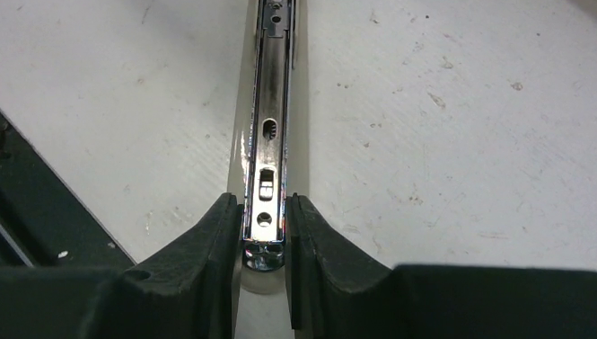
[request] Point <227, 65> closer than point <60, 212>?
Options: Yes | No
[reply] No
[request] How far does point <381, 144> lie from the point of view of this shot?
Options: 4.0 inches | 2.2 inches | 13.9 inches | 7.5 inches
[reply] 7.5 inches
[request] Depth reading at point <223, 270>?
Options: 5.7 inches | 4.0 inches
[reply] 4.0 inches
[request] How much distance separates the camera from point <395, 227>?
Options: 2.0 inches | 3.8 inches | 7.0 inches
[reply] 7.0 inches
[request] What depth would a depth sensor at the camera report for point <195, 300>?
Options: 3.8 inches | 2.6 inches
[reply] 2.6 inches
